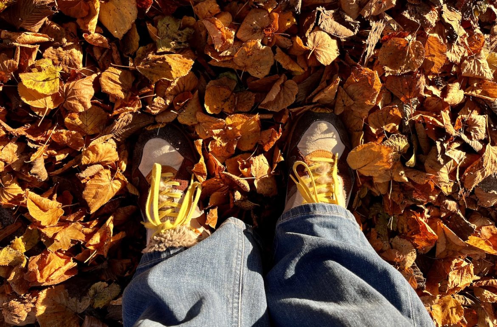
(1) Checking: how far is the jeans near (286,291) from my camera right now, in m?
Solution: Around 0.502 m.
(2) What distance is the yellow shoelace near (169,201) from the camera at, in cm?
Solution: Around 65.7 cm.
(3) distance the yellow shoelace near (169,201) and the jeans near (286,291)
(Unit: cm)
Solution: Around 27.0 cm.
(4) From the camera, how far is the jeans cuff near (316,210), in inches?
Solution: Around 22.4 in.
